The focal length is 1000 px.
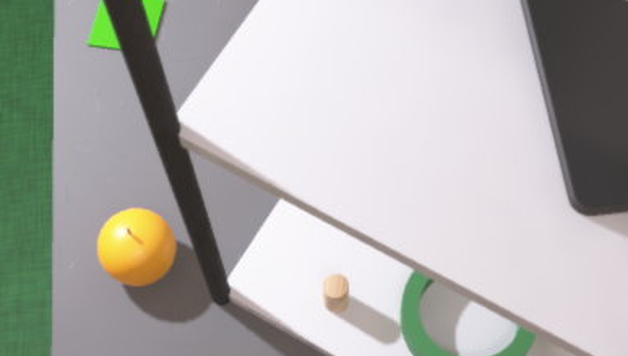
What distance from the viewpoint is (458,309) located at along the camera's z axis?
0.760 meters

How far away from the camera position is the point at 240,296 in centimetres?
76.9

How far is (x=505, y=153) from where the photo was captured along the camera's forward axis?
52.4 centimetres

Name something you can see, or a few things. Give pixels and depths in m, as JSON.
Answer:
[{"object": "phone", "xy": [610, 98], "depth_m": 0.527}, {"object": "cylinder", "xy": [336, 293], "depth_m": 0.730}]

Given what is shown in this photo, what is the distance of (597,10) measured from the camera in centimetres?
55.1

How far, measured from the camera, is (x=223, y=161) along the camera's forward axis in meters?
0.530

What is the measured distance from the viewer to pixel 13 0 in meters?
1.722

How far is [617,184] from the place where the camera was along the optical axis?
506mm

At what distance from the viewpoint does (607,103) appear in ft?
1.726
